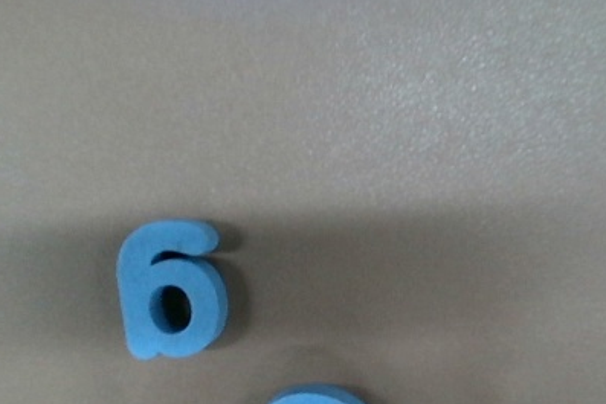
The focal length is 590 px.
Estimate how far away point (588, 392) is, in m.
0.143
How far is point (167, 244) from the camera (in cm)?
13.6
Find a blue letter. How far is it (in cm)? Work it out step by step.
Location: (171, 291)
Opposite edges: (162, 222), (182, 356)
Apparent span = √((182 − 162)² + (356 − 222)²) = 135 px
True span ≈ 3.2 cm
Distance = focal length × true span ÷ apparent span = 590 × 3.2 ÷ 135 = 14.0 cm
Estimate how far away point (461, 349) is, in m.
0.143
